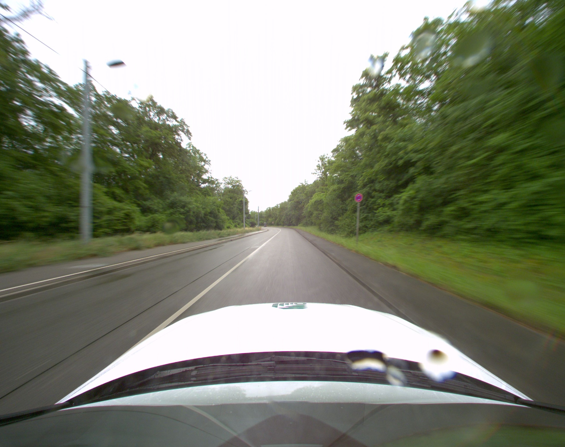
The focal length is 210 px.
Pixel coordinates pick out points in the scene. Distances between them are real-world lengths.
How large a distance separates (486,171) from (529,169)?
1616 mm

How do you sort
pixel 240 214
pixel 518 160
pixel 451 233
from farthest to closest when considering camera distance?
pixel 240 214
pixel 451 233
pixel 518 160

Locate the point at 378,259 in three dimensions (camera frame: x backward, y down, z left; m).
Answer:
(-7.51, 1.29, -3.25)

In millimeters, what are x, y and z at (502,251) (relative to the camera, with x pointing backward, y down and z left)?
(-6171, 849, -6318)

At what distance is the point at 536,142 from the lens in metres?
6.00

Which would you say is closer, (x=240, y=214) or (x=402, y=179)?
(x=402, y=179)

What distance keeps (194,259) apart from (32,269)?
486 cm

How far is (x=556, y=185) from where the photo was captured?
519cm

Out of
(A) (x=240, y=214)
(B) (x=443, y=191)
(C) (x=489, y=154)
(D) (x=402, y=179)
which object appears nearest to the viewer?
(C) (x=489, y=154)

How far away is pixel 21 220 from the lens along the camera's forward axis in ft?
34.4

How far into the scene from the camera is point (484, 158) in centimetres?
750

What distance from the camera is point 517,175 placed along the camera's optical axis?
6317mm

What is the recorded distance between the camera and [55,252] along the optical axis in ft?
25.7

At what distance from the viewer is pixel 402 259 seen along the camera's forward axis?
6.29 meters

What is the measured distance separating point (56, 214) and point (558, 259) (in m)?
20.6

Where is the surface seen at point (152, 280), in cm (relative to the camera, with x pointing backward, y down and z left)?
(-597, 162, 380)

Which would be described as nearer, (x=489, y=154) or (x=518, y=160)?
(x=518, y=160)

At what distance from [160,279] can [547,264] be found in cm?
991

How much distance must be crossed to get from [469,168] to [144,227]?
2319 centimetres

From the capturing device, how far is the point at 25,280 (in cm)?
553

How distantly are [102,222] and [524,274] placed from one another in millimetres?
19628

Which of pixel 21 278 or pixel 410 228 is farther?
pixel 410 228

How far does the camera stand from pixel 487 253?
651 cm
